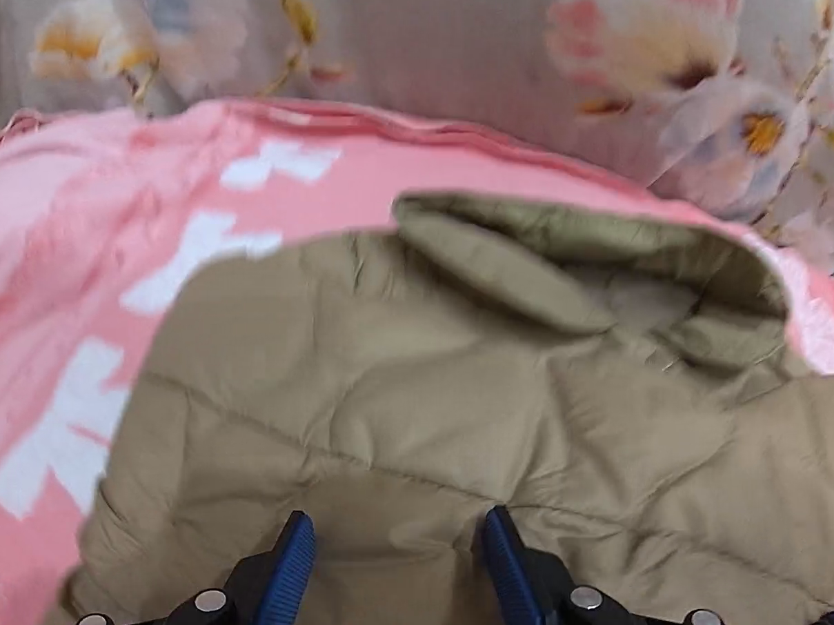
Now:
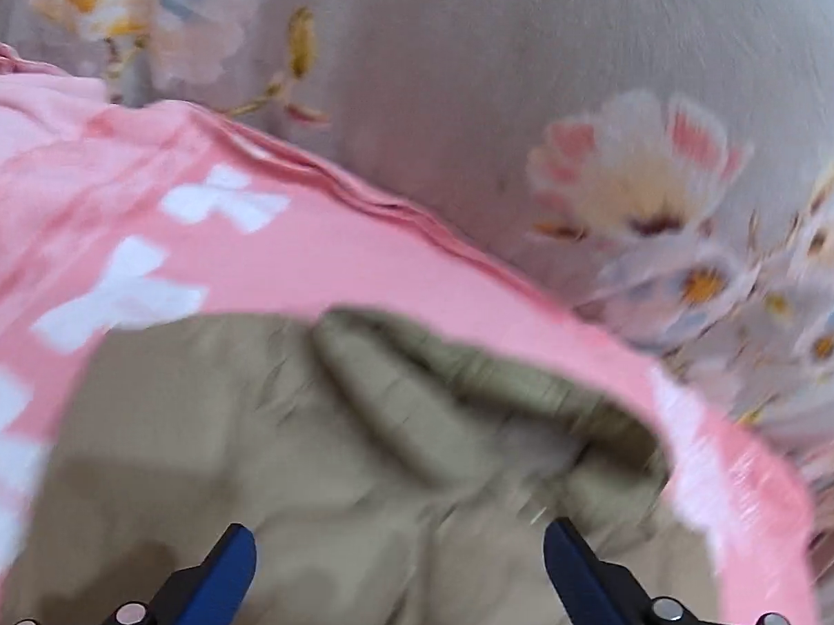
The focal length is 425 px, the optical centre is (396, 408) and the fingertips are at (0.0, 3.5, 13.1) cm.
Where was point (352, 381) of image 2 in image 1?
[436, 256]
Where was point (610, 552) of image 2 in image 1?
[749, 398]
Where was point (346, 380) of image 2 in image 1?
[432, 258]
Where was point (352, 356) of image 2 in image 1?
[431, 235]
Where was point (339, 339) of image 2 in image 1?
[414, 224]
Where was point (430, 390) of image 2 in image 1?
[519, 252]
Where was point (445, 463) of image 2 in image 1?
[551, 308]
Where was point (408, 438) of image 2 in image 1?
[505, 290]
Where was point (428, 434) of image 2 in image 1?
[525, 284]
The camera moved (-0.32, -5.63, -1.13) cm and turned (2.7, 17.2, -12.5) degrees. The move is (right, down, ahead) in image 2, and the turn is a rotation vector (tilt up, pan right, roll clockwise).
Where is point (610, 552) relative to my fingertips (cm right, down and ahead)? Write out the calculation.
Same point in image 1: (749, 398)
Lens distortion: too large to triangulate
Depth by eye ~ 25.5 cm
Right of the camera ~ 14.8 cm
Down from the camera ~ 10.0 cm
Offset = (right, down, depth) - fingertips = (14.8, 10.0, 25.5) - (0.0, 3.5, 13.1) = (14.8, 6.5, 12.4) cm
Between the fingers? no
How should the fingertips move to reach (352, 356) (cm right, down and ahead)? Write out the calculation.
Same point in image 1: (431, 235)
Lens distortion: too large to triangulate
Depth by eye ~ 22.6 cm
Right of the camera = (x - centre x) * depth / focal length = (352 - 396) * 22.6 / 425 = -2.3 cm
Down from the camera = (y - centre y) * depth / focal length = (356 - 408) * 22.6 / 425 = -2.8 cm
Offset = (right, down, depth) - fingertips = (-2.3, -2.8, 22.6) - (0.0, 3.5, 13.1) = (-2.3, -6.3, 9.5) cm
Between the fingers? no
